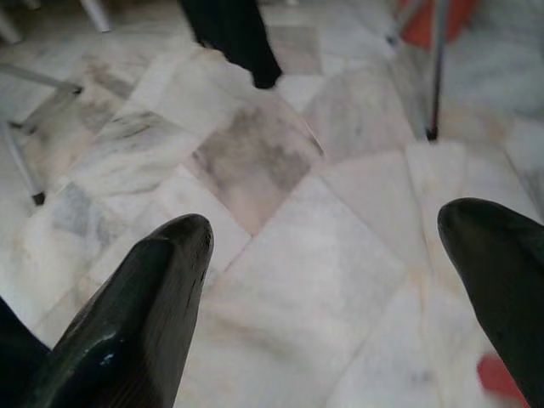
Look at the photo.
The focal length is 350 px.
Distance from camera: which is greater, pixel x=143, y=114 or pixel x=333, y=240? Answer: For pixel x=143, y=114 versus pixel x=333, y=240, the deeper object is pixel x=143, y=114.
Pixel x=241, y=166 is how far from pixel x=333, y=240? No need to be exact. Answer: The straight-line distance between pixel x=333, y=240 and pixel x=241, y=166 is 319 mm.
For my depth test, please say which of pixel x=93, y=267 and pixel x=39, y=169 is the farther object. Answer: From the camera's viewpoint, the farther of pixel x=93, y=267 and pixel x=39, y=169 is pixel x=39, y=169.
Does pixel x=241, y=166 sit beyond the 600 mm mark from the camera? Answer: Yes
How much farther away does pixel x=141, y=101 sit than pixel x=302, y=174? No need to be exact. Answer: The distance from the camera to pixel x=141, y=101 minus the distance to pixel x=302, y=174 comes out to 226 mm.
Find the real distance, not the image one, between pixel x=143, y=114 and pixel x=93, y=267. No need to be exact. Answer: The real-world distance between pixel x=143, y=114 and pixel x=93, y=267 is approximately 501 mm.
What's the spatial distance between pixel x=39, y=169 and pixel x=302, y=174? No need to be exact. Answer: The real-world distance between pixel x=39, y=169 and pixel x=302, y=174 is approximately 789 mm.
